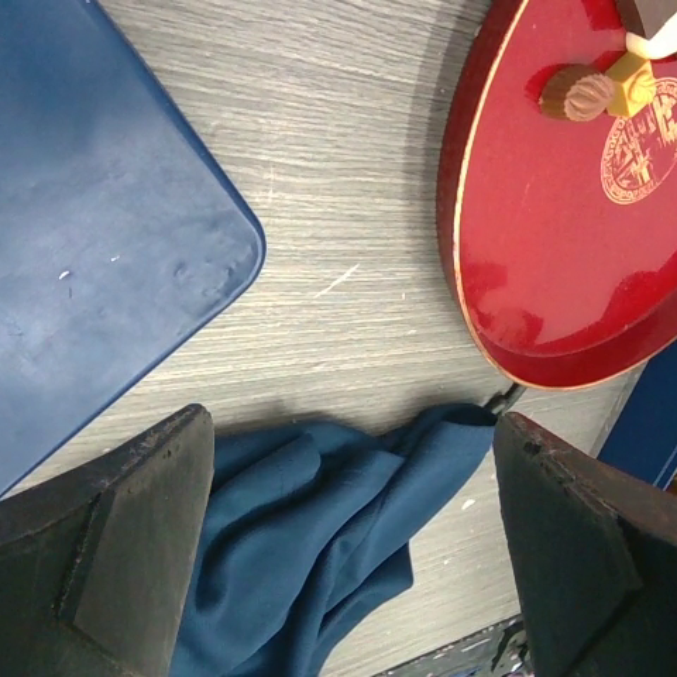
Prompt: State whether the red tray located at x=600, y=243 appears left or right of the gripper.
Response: right

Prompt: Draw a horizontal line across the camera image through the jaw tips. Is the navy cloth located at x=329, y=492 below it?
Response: Yes.

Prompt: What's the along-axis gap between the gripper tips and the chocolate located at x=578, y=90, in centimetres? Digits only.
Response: 18.2

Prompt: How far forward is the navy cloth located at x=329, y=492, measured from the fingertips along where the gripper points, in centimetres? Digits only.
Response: 5.8

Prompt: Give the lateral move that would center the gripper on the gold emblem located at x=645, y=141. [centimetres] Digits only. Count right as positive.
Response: 16.1

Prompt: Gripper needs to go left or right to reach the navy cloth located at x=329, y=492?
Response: left

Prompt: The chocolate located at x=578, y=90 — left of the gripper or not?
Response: No.

